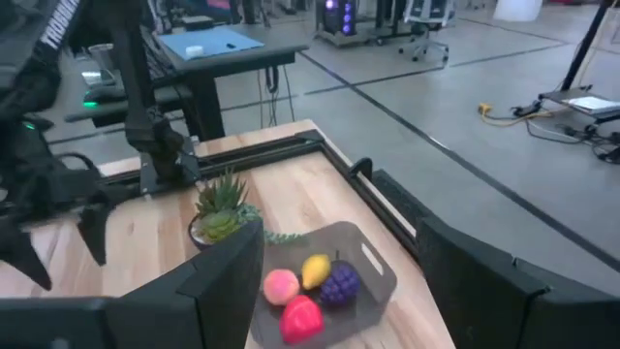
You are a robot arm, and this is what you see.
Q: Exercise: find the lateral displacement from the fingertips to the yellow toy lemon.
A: 0.3 centimeters left
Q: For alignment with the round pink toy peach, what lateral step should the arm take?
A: 5.5 centimeters left
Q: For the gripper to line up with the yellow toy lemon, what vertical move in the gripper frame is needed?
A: 23.7 centimeters down
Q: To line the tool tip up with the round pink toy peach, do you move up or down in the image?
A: down
